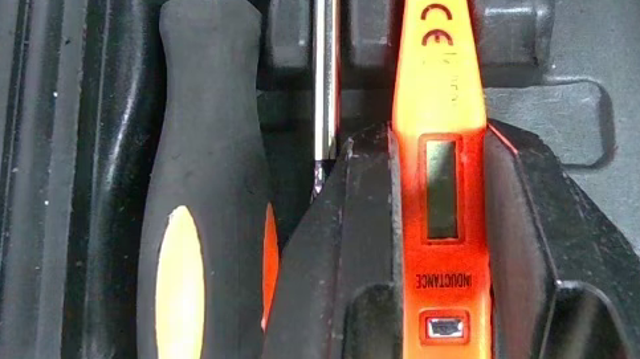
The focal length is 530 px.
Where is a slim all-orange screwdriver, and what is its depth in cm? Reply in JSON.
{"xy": [440, 109], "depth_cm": 9.2}
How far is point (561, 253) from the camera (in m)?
0.063
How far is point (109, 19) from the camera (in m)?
0.093
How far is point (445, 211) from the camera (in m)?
0.090
